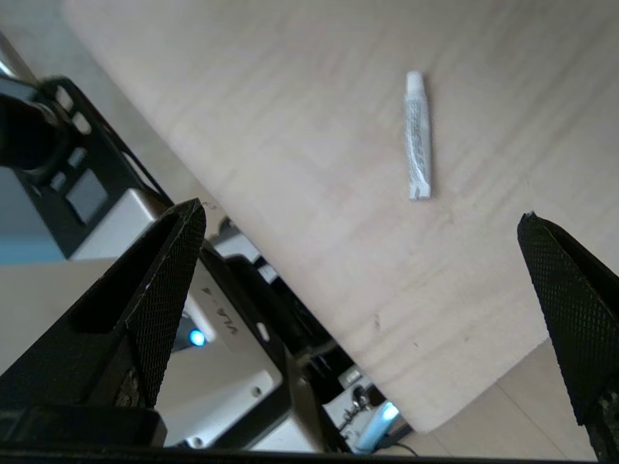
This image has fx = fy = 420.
**Question:** Estimate the distance that separates the spot at [302, 108] and the spot at [454, 117]. Answer in cm. Roughly is fine. Number only.
**Answer:** 10

**Question:** Compute the depth of the spot at [302, 108] in camera coordinates. Answer in cm. Roughly is fine. Number only.
**Answer:** 28

**Question:** What's the distance between the spot at [264, 377] and the spot at [469, 187]? Answer in cm. Roughly is fine. Number only.
**Answer:** 30

**Question:** Which has the lower depth value, the spot at [264, 377] or the spot at [349, 332]?
**Answer:** spot at [349, 332]

